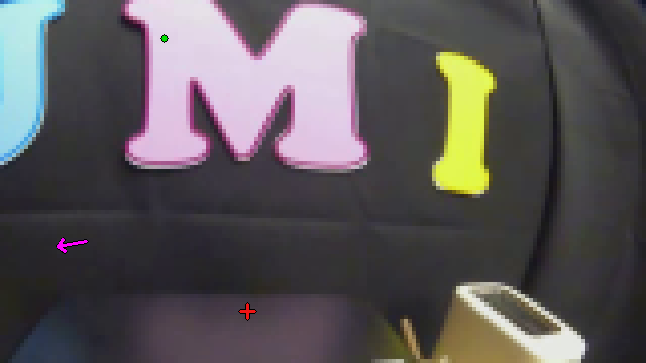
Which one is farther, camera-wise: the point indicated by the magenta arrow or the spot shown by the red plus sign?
The point indicated by the magenta arrow.

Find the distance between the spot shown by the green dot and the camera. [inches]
Approximately 19.6 inches.

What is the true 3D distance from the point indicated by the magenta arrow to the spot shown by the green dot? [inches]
Approximately 14.6 inches.

